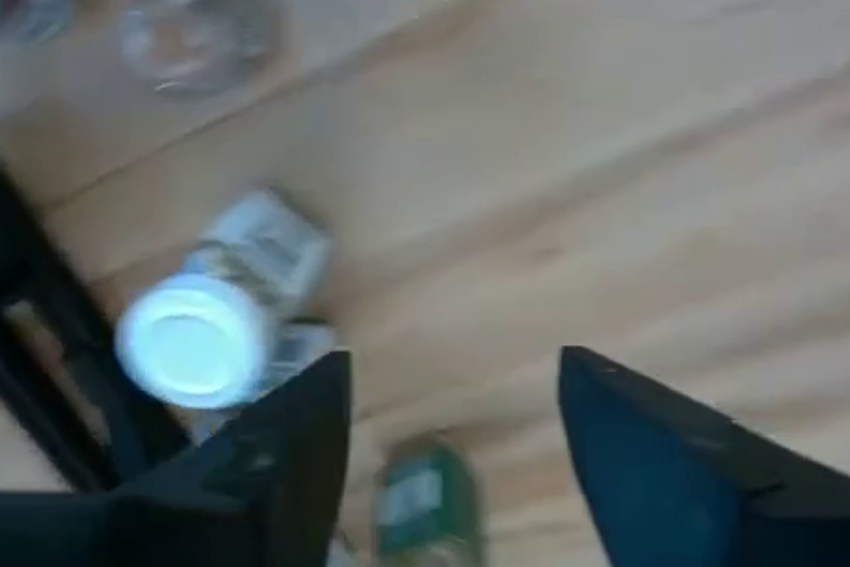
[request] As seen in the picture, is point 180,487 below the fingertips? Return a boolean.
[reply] true
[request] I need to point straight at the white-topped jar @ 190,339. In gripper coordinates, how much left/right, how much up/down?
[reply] left: 76 millimeters / down: 33 millimeters
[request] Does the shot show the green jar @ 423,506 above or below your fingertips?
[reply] below
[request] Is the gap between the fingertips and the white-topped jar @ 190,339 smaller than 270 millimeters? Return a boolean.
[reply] true
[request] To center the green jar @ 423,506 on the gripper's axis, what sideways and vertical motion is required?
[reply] right: 4 millimeters / down: 148 millimeters
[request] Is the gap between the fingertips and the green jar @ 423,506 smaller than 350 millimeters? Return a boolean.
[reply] true
